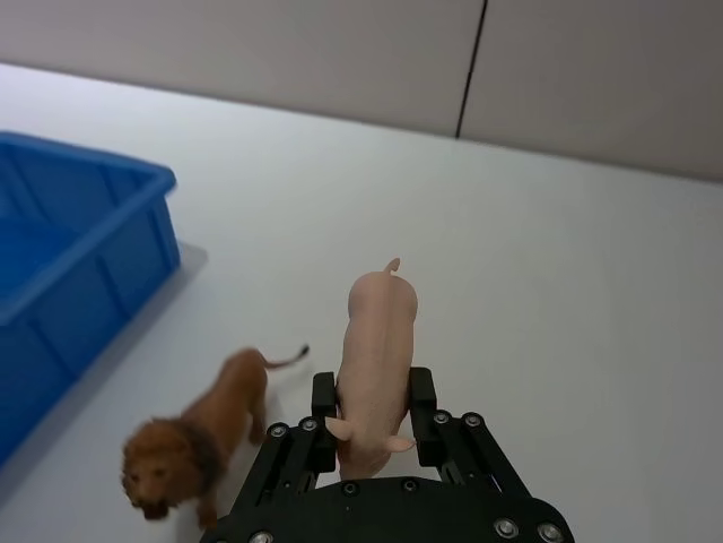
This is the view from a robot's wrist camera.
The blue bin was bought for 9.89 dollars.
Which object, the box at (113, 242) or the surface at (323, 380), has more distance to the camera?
The box at (113, 242) is deeper.

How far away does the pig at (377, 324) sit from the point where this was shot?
It's roughly 6.6 inches from the lens.

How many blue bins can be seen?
One

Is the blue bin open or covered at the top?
Open at the top

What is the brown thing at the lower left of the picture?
It is a toy lion.

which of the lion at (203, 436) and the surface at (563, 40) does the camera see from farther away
I think the surface at (563, 40).

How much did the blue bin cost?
9.89 dollars

